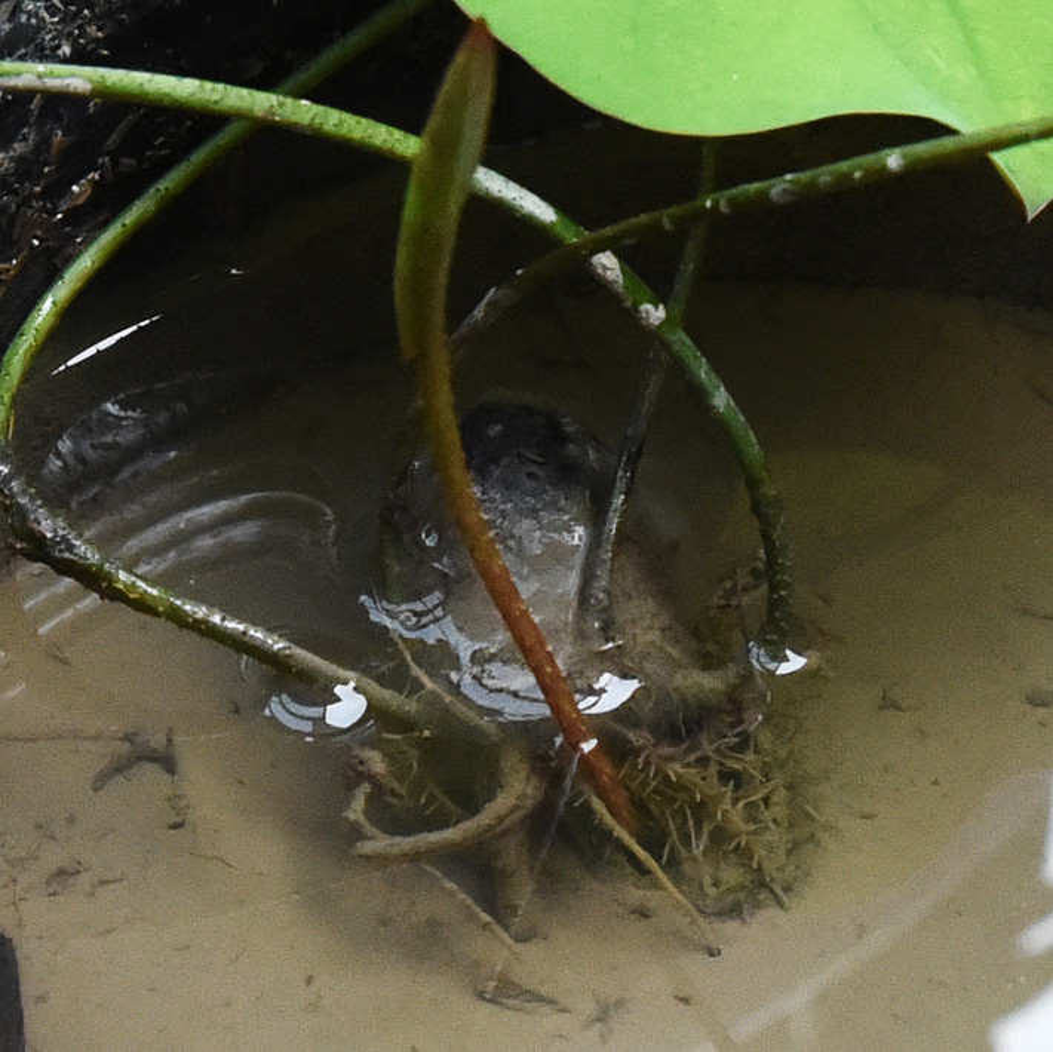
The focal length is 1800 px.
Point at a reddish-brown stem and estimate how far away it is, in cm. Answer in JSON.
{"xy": [436, 383], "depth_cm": 47.6}
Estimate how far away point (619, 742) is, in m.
0.663
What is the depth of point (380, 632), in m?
0.692
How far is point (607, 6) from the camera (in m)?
0.505
